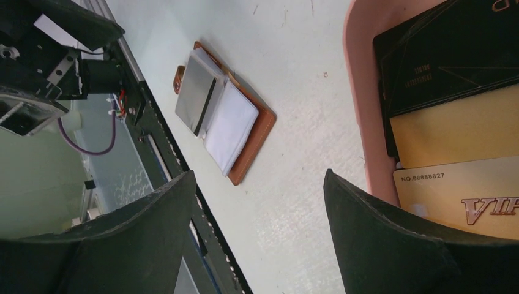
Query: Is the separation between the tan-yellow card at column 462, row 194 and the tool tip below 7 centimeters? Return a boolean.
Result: False
